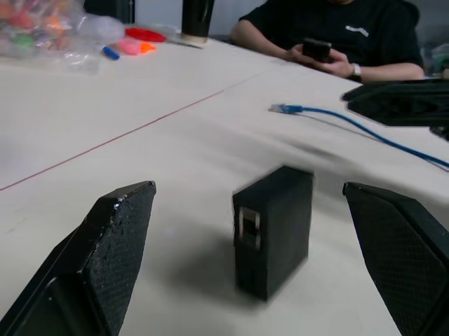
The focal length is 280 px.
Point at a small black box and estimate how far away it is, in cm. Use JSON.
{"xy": [274, 238], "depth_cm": 12.4}
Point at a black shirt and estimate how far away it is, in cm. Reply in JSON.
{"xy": [330, 34], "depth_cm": 90.1}
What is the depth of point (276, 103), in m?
0.39
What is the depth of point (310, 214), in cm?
15.1
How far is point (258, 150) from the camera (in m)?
0.26
